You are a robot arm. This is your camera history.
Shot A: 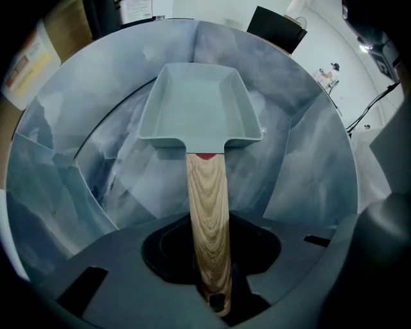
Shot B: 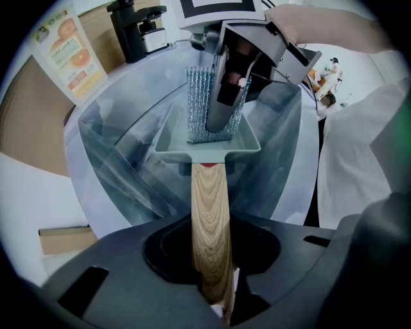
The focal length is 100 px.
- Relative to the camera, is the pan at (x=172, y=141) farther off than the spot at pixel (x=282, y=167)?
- Yes
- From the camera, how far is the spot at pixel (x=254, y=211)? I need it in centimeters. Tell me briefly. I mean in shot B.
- About 10.4 cm.
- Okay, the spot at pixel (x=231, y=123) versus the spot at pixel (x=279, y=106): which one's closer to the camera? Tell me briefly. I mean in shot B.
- The spot at pixel (x=231, y=123) is nearer the lens.
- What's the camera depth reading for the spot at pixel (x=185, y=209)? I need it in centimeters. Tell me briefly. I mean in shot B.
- Roughly 18.0 cm from the viewpoint.
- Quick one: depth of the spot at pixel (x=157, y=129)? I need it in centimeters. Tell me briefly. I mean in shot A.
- Around 14.3 cm.
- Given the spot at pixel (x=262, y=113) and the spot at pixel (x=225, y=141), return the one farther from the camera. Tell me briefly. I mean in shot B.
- The spot at pixel (x=262, y=113) sits farther back.
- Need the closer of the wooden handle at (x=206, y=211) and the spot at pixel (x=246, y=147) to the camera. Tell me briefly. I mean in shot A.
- The wooden handle at (x=206, y=211), it seems.
